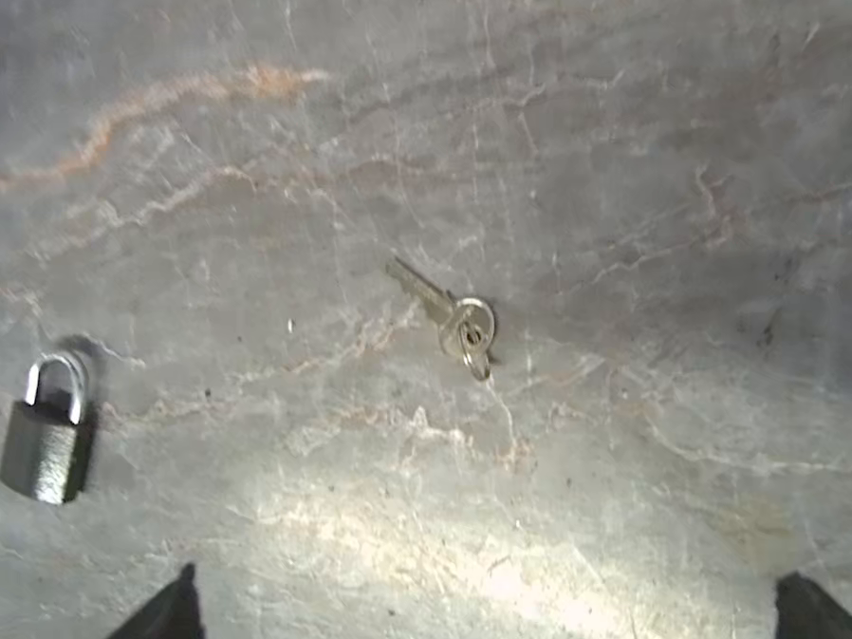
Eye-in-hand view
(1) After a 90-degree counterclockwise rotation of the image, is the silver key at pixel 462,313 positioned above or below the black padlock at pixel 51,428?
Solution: Above
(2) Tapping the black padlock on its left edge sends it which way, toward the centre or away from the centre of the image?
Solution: Toward the centre
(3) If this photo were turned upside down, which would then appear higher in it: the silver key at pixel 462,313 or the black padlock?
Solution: The black padlock
